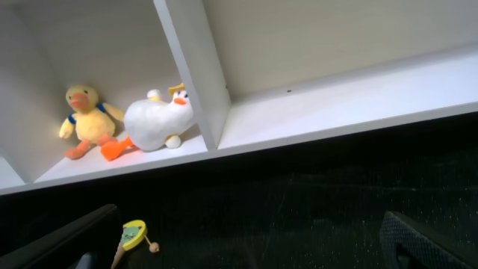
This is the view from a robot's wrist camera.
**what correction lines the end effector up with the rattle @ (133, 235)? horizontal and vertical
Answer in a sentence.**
Go 14.7 centimetres left and 20.4 centimetres down.

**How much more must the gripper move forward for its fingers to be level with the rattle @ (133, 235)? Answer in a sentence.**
The rattle @ (133, 235) is 15.4 centimetres ahead.

